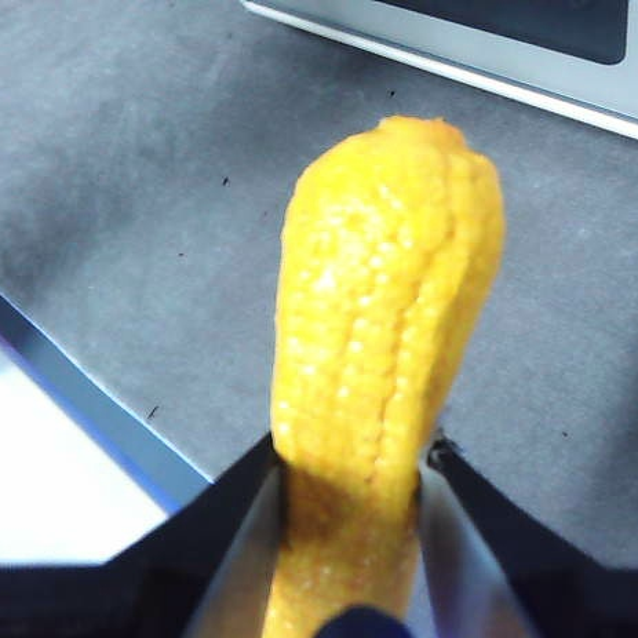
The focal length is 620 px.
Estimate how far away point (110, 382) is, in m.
0.389
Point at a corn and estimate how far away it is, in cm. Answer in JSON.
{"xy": [394, 226], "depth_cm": 9.5}
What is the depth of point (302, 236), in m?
0.102
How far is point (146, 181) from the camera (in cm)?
43.4
